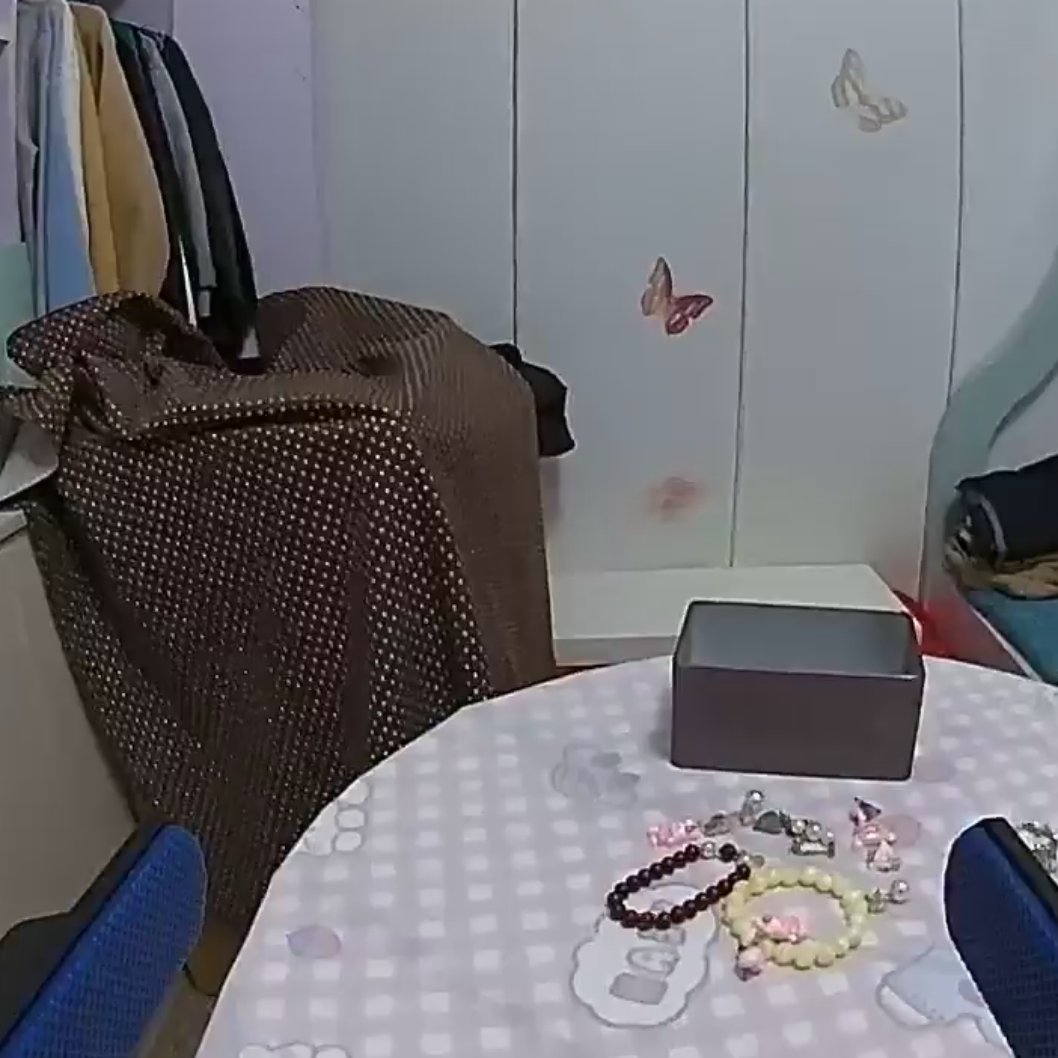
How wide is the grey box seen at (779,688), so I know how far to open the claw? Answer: I'd say 139 millimetres.
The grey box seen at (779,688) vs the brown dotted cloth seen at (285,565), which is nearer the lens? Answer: The grey box, I think.
